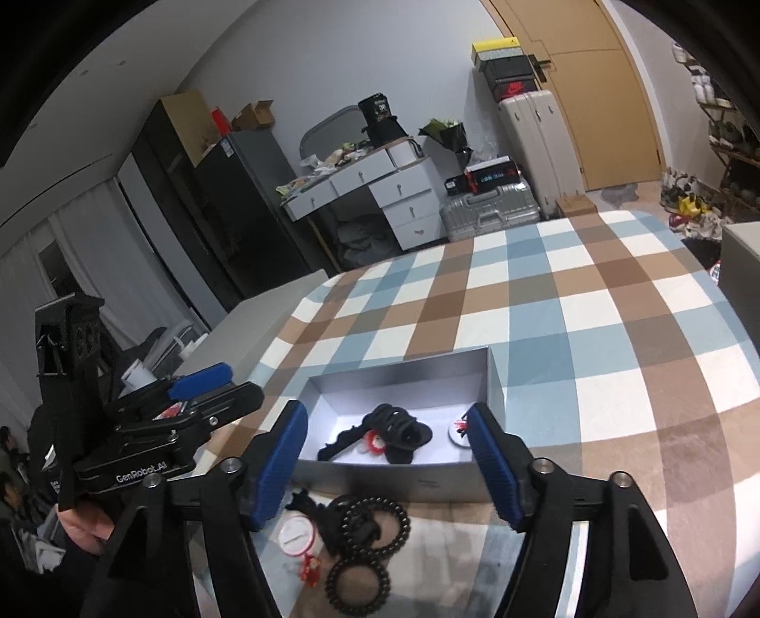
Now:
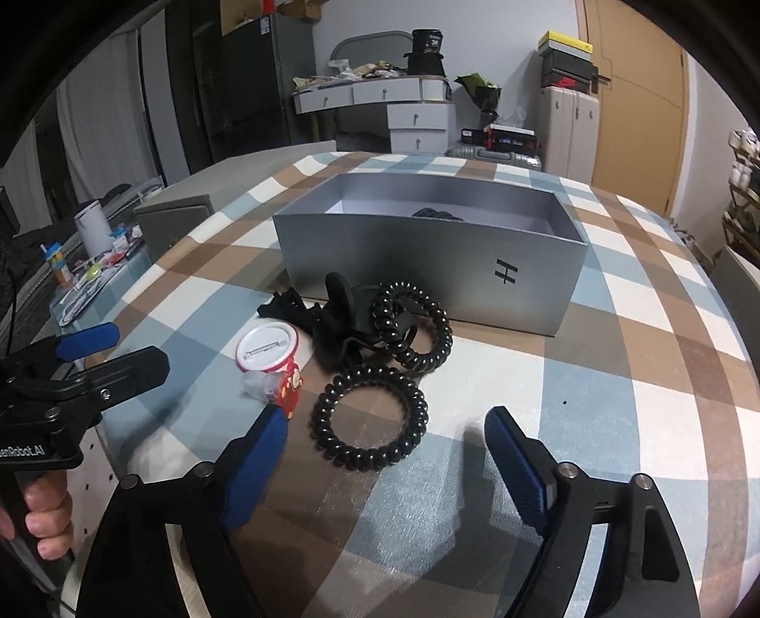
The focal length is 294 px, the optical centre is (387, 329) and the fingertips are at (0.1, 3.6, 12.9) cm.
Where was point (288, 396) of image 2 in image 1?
[311, 575]
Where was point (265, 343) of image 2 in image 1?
[295, 535]
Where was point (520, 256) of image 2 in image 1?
[435, 475]
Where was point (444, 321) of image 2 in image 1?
[402, 513]
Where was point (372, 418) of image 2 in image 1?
[362, 584]
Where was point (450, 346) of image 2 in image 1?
[408, 532]
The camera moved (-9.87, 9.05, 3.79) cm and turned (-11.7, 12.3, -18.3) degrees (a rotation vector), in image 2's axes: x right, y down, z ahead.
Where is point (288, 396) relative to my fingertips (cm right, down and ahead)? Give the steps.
Same point in image 1: (311, 575)
Lens distortion: too large to triangulate
Depth by eye ≈ 13.2 cm
Right of the camera ≈ -4.7 cm
Down from the camera ≈ 3.2 cm
Offset = (right, down, depth) - fingertips = (-4.7, 3.2, 13.2) - (0.1, 3.6, 12.9) = (-4.8, -0.4, 0.3) cm
Is that point where the fingertips would close? maybe
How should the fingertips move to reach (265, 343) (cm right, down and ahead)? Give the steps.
Same point in image 1: (295, 535)
Lens distortion: too large to triangulate
Depth by eye ≈ 17.1 cm
Right of the camera ≈ -7.6 cm
Down from the camera ≈ 0.9 cm
Offset = (right, down, depth) - fingertips = (-7.6, 0.9, 17.1) - (0.1, 3.6, 12.9) = (-7.7, -2.7, 4.2) cm
Is that point where the fingertips would close? no
